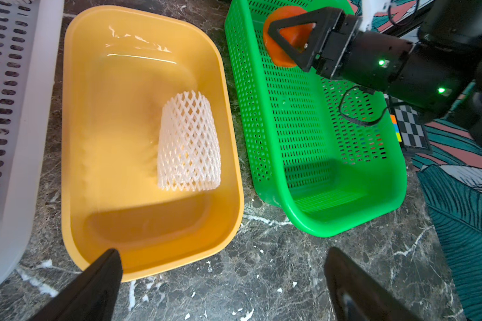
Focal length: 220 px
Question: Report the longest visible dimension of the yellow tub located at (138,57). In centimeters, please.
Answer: 24.5 cm

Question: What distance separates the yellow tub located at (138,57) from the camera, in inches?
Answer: 11.4 in

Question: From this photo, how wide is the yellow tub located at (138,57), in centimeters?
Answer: 16.2 cm

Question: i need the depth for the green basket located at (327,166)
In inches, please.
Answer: 15.9 in

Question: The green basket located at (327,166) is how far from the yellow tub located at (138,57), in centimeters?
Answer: 35.9 cm

